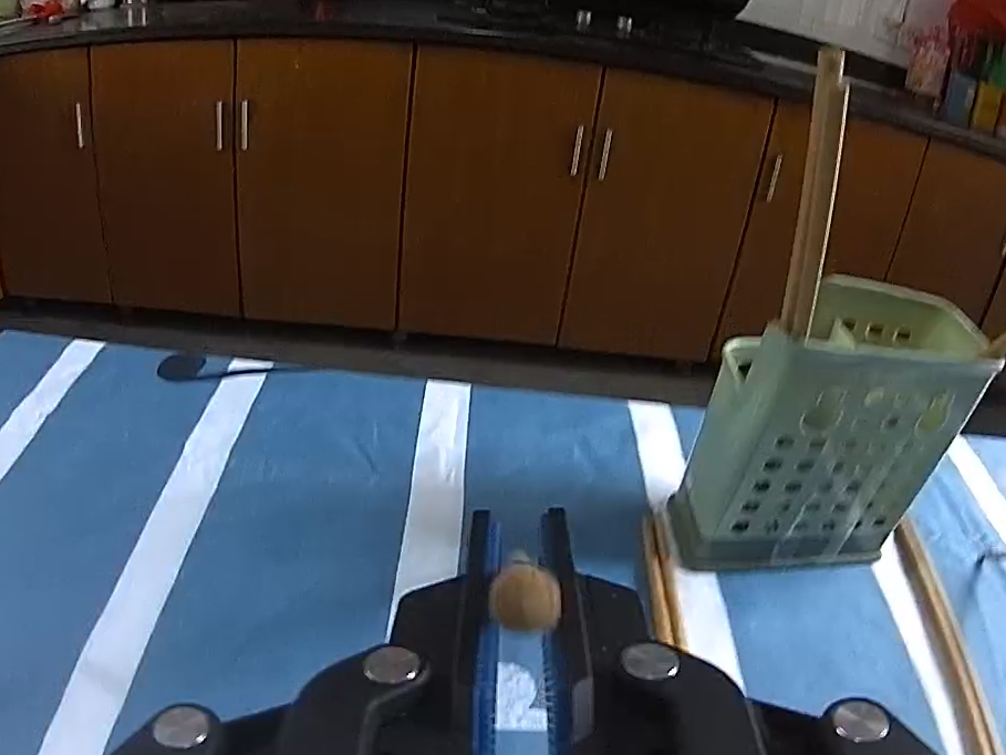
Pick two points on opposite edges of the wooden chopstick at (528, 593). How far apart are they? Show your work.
Real size ≈ 1.0 cm
Edge pixels: (490, 593), (560, 593)
Size in pixels = 560 − 490 = 70 px
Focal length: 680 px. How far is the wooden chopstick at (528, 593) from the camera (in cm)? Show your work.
Distance = focal length × real size / size in pixels = 680 × 1.0 / 70 = 9.7 cm
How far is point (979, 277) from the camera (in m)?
1.48
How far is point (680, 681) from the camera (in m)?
0.07
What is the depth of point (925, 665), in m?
0.28
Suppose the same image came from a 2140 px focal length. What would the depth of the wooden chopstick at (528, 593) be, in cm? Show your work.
Distance = focal length × real size / size in pixels = 2140 × 1.0 / 70 = 30.6 cm
